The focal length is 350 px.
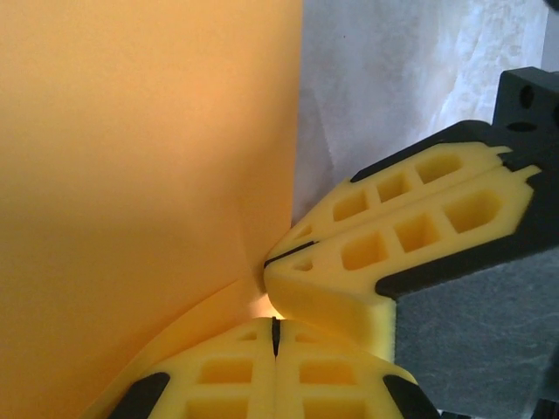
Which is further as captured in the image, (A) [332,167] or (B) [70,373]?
(A) [332,167]

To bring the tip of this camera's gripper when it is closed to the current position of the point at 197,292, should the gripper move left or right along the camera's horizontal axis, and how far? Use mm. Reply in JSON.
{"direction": "left", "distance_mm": 19}

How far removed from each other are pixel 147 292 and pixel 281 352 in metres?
0.031

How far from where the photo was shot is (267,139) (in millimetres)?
91

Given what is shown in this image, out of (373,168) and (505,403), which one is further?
(373,168)

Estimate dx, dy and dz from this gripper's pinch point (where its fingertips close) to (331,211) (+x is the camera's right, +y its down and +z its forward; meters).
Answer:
(0.015, -0.034, 0.002)

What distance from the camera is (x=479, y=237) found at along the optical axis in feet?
0.206

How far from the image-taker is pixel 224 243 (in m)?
0.086

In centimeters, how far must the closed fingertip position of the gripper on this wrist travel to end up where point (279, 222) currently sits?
3.2

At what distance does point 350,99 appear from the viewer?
11.6 cm

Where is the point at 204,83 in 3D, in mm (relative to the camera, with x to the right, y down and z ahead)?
(-15, -28, 74)

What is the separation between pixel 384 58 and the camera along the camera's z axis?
128 millimetres

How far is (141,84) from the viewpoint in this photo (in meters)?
0.064

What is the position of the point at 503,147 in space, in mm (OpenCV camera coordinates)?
(54, -15, 79)

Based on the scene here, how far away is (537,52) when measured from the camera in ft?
1.147

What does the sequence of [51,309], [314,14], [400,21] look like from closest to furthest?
[51,309]
[314,14]
[400,21]

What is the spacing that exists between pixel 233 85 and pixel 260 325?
58mm

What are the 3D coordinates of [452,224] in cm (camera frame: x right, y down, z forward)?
(3.9, 0.3, 7.5)

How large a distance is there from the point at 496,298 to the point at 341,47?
84mm

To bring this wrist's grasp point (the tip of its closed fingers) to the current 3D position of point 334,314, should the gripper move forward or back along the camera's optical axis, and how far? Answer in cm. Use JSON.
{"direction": "back", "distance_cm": 1.9}

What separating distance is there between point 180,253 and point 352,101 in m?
0.078

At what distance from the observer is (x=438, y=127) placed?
0.595ft

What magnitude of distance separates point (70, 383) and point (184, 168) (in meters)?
0.046

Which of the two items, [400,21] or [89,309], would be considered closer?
[89,309]

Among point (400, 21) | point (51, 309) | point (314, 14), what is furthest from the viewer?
point (400, 21)

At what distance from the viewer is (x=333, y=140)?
113mm

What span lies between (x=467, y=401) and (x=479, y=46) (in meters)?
0.213
